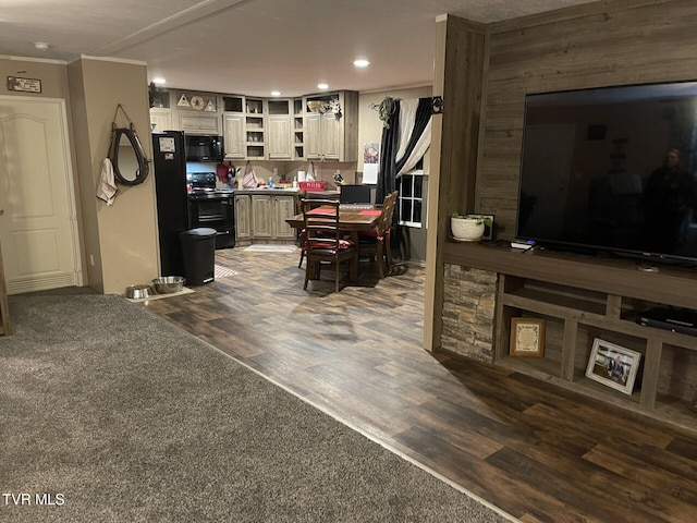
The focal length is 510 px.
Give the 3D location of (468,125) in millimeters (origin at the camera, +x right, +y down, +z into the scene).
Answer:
(897, -1010, 3805)

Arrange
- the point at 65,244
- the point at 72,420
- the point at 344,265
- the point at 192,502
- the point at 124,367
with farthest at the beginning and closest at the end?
1. the point at 344,265
2. the point at 65,244
3. the point at 124,367
4. the point at 72,420
5. the point at 192,502

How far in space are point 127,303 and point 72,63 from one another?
8.23ft

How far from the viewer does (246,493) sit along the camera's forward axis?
221 cm

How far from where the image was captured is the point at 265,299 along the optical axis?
5363 millimetres

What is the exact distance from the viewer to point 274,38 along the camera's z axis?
425 centimetres

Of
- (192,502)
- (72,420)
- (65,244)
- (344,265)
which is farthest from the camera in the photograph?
(344,265)

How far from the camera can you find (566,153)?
327 cm

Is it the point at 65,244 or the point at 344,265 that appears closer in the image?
the point at 65,244

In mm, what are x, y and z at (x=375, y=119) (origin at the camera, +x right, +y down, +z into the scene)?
(401, -2136, 7672)

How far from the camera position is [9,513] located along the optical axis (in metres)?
2.08

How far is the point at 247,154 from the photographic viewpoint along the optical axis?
8805mm

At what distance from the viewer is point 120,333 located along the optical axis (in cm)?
423

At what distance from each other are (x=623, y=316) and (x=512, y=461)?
130cm

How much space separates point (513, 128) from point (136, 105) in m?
3.82

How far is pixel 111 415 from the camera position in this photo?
2891 mm

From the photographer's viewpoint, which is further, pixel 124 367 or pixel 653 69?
pixel 124 367

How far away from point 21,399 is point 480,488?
2.69 metres

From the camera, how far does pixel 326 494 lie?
7.23ft

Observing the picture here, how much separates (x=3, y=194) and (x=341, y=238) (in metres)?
3.60

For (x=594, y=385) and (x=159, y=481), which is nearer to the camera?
(x=159, y=481)

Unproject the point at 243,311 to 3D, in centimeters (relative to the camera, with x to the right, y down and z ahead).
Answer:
(-102, 48, 495)

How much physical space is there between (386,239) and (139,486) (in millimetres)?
4648
